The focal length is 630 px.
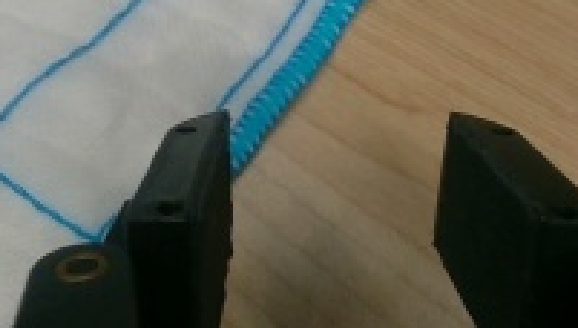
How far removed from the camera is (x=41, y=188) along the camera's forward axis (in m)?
0.12

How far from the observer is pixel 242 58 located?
0.14 meters

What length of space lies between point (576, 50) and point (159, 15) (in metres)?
0.10

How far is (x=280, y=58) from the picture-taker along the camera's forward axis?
145 millimetres

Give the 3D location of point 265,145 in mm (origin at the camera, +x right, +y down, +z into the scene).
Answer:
(-5, -4, 135)

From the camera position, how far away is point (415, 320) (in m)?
0.12

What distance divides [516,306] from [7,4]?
0.426 ft

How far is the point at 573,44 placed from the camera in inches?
6.14

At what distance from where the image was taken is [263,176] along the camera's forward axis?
13.2 cm

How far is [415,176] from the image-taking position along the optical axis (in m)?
0.14

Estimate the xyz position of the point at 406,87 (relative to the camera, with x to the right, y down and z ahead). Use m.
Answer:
(0.027, -0.018, 0.146)

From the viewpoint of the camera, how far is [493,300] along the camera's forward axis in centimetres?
8.0

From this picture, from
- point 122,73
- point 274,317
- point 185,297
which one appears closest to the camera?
point 185,297

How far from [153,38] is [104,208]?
1.71 inches

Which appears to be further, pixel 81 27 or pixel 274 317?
pixel 81 27

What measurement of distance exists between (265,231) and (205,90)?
1.41 inches

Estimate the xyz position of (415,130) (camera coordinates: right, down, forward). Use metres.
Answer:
(0.028, -0.008, 0.140)

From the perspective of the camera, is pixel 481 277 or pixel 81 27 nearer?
pixel 481 277

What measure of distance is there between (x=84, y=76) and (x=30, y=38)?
17 millimetres

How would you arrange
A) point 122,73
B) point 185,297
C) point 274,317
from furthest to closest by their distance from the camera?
point 122,73, point 274,317, point 185,297

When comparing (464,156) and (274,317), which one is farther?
(274,317)

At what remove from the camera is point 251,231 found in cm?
12.6
